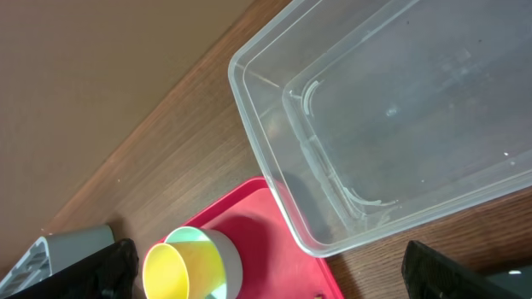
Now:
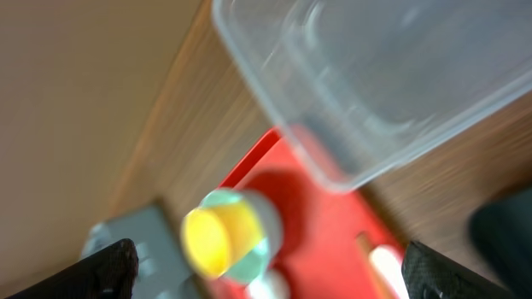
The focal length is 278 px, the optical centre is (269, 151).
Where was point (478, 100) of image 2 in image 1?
[437, 193]
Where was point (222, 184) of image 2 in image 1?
[191, 221]
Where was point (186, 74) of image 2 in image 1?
[179, 107]
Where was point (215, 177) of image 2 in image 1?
[184, 211]
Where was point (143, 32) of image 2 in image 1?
[150, 60]
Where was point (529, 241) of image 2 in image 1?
out of view
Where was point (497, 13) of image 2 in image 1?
[458, 127]
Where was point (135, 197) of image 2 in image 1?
[89, 215]
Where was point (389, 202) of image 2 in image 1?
[350, 269]
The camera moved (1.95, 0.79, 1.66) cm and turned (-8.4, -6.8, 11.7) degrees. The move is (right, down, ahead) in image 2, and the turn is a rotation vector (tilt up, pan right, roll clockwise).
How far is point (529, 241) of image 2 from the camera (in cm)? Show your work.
In image 1: out of view, so can't triangulate
Estimated depth ~ 19.9 cm
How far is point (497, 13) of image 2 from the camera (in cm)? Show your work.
In image 1: (458, 127)
Lens distortion: small
Without the rotation = (458, 127) rotated by (8.4, 6.8, -11.7) degrees = (504, 34)
Disparity in y = 34 - 13 = 21 px
Pixels from centre = 34 - 151 = -117 px
Depth = (focal length * move down - pixels from centre * move ahead) / disparity = (278 * 0.79 - (-117) * 1.66) / 21 = (219.62 - (-194.22)) / 21 = 413.84 / 21 = 19.7 cm
